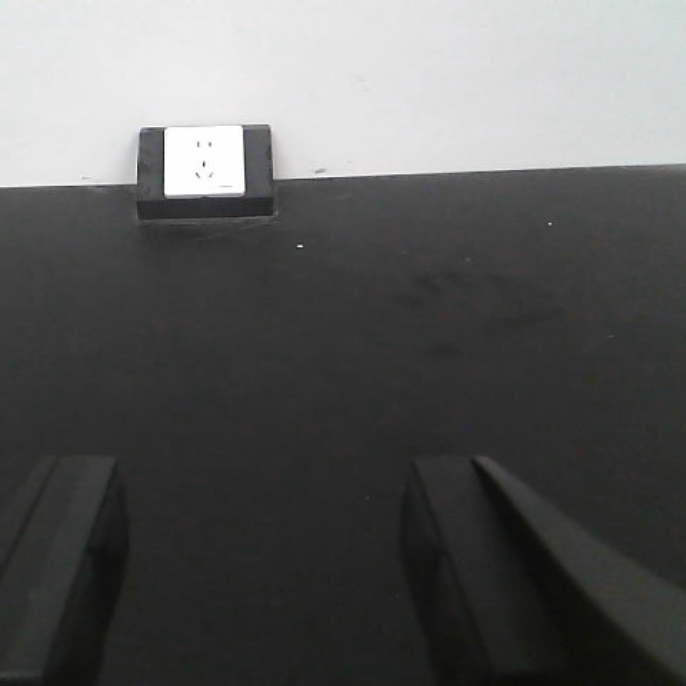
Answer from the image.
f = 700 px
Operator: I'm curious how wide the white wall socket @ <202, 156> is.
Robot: 8.4cm
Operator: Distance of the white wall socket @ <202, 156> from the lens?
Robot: 75.5cm
